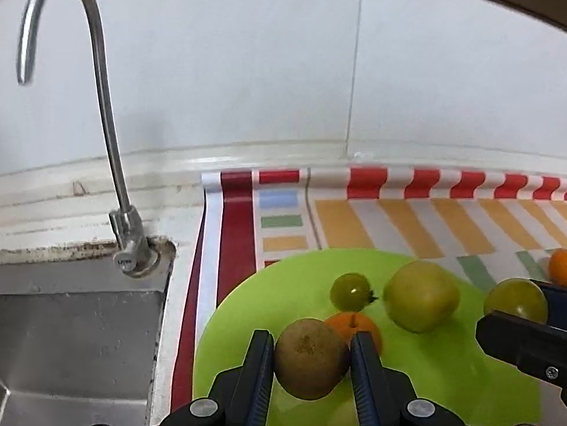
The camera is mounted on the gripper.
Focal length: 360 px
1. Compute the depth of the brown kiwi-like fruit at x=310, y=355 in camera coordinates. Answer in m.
Estimated at 0.108 metres.
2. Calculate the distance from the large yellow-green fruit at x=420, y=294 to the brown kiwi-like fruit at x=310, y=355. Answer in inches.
Approximately 5.3 inches.
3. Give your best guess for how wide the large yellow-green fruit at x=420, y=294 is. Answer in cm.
It's about 4.9 centimetres across.
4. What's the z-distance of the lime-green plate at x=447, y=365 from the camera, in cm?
Close to 22.1 centimetres.
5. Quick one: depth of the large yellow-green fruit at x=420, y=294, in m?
0.223 metres.
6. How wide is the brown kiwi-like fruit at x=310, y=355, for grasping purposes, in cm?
I'd put it at 2.4 centimetres.
